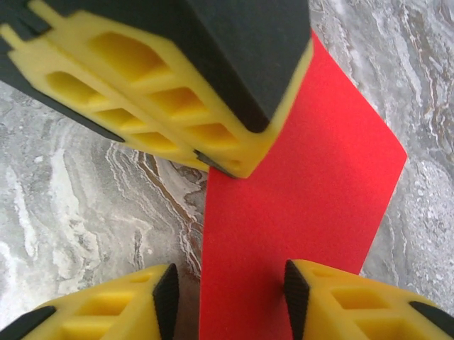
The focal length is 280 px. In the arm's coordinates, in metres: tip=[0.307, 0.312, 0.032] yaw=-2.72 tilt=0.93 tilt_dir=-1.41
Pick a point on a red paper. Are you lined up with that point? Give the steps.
Red paper: pixel (313, 203)
Spot straight below the gripper: (230, 275)
Offset right in the picture ≈ 0.039 m
Offset up in the picture ≈ 0.030 m
Picture right, in the arm's axes = (cos(yaw), sin(yaw)) = (cos(-2.72), sin(-2.72)) = (-0.912, -0.409)
Picture up, in the arm's axes = (-sin(yaw), cos(yaw)) = (0.409, -0.912)
Move = offset right × picture right + offset up × picture up = 0.039 × (-0.912, -0.409) + 0.030 × (0.409, -0.912) = (-0.023, -0.043) m
Target = tip + move = (0.307, 0.312) + (-0.023, -0.043) = (0.284, 0.269) m
Length of the move = √((-0.023)² + (-0.043)²) = 0.049 m
Lined up (within 0.02 m)? 0.049 ≥ 0.02, so no
